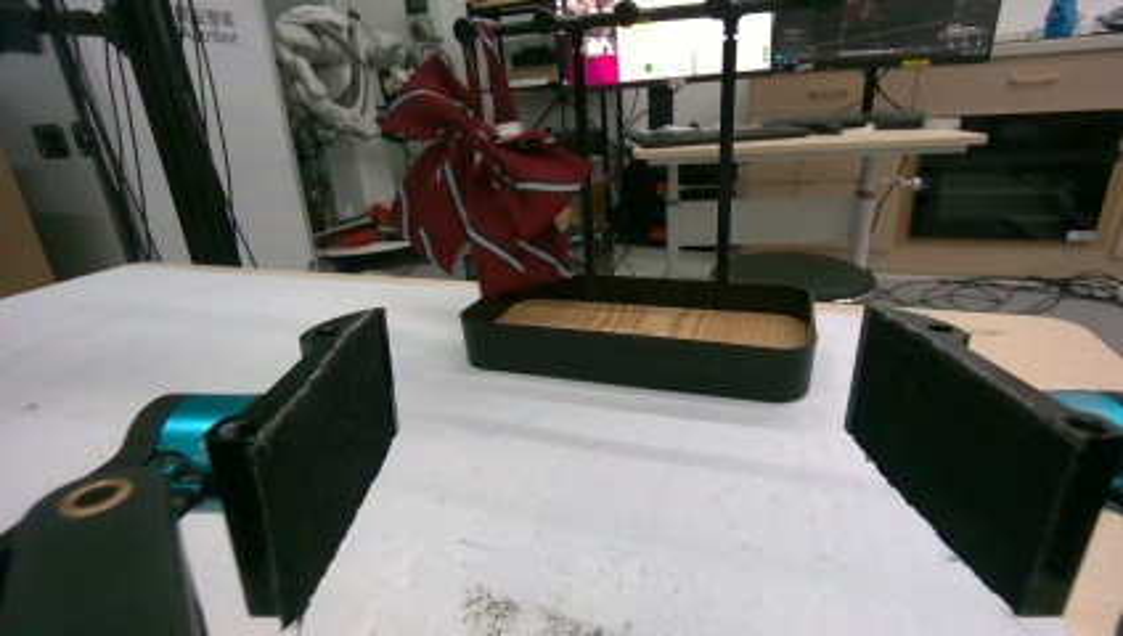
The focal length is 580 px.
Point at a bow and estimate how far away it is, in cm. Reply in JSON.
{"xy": [483, 186], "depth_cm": 34.4}
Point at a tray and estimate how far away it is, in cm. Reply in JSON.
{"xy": [636, 351], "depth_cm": 30.3}
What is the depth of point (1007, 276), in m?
2.205
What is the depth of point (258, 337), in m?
0.416
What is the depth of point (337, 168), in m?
2.929
